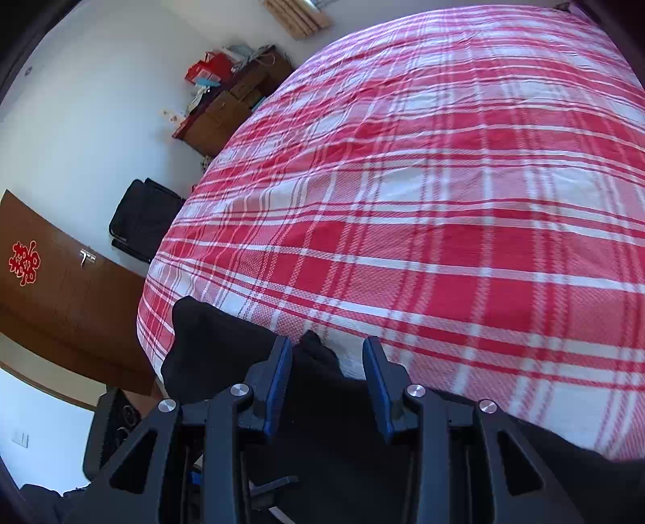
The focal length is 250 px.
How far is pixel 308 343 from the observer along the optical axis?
0.593 feet

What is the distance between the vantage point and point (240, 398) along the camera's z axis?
0.072 m

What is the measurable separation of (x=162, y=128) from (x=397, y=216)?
7.611 feet

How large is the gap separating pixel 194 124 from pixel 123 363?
2.059m

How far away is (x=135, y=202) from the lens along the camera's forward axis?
144.7 cm

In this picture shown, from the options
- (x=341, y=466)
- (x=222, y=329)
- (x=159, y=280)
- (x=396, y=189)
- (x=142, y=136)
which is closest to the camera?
(x=341, y=466)

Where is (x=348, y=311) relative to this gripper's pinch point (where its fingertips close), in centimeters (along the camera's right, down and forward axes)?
(1.6, -1.2, 4.8)

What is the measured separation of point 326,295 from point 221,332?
132mm

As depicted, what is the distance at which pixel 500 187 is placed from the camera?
14.1 cm

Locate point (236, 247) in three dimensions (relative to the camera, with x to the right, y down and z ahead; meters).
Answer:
(-0.115, -0.039, 0.307)

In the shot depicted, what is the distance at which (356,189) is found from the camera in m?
0.225

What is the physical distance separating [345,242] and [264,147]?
1.111 feet

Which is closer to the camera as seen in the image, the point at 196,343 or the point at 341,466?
the point at 341,466

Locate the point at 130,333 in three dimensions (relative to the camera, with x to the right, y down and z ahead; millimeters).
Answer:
(-1630, 474, 1551)

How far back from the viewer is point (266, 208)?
0.997 ft

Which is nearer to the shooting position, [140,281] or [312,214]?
[312,214]

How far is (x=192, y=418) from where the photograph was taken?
0.210ft

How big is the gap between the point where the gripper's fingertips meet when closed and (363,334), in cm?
4.2

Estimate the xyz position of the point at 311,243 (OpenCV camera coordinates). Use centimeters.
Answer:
(-1.3, -3.1, 22.9)

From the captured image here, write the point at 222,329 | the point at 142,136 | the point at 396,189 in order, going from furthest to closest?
the point at 142,136
the point at 222,329
the point at 396,189

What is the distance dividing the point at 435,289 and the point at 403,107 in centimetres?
24.2

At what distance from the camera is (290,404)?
0.171 metres

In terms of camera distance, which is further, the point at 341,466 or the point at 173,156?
the point at 173,156

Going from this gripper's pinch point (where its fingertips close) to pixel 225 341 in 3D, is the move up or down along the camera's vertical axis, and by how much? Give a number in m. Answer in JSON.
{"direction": "down", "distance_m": 0.031}

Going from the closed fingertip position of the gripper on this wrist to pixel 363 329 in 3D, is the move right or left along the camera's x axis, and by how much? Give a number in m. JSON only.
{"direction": "right", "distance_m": 0.026}

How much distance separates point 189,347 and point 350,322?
220 millimetres

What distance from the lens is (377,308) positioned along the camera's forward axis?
16.6 cm
